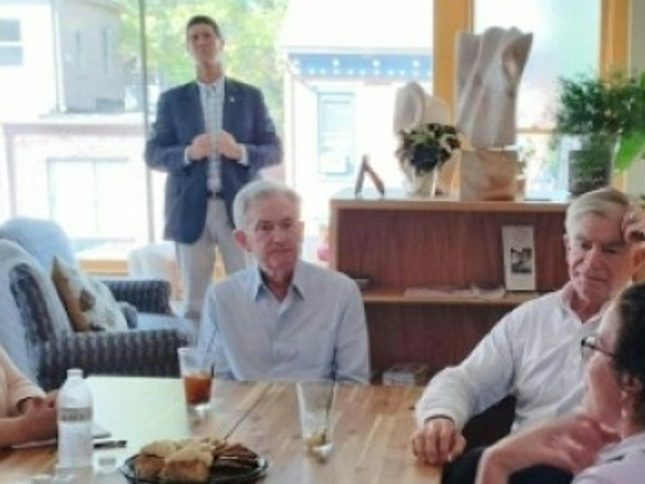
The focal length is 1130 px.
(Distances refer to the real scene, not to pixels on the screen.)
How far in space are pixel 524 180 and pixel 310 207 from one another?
4.39 meters

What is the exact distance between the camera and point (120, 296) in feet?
18.2

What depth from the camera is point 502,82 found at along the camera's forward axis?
3.56m

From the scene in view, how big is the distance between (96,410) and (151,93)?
18.0 feet

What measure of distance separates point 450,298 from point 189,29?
2.26m

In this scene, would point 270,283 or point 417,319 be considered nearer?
point 270,283

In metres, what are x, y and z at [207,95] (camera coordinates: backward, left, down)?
(-5.39, 0.52, -0.68)

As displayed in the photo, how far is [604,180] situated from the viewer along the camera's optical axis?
3.52 meters

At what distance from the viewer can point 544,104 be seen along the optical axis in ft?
23.8

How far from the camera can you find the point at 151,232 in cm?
817

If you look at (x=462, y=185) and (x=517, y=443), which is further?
(x=462, y=185)

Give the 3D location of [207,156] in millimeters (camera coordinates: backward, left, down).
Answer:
(-5216, 506, -379)

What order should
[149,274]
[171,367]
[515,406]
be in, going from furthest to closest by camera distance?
[149,274], [171,367], [515,406]

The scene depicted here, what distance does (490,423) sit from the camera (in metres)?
3.25

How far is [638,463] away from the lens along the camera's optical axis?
1.50 metres

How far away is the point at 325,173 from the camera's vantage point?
8.01 m

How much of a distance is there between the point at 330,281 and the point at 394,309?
2.00 ft

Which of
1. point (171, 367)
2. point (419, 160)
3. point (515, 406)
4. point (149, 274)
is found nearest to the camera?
point (515, 406)

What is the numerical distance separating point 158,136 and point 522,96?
2.76 metres

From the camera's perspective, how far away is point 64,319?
4.28 metres

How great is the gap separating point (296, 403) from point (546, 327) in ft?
2.10

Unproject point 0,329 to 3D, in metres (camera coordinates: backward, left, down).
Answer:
(-4.23, 1.14, 0.32)

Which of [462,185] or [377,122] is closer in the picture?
[462,185]
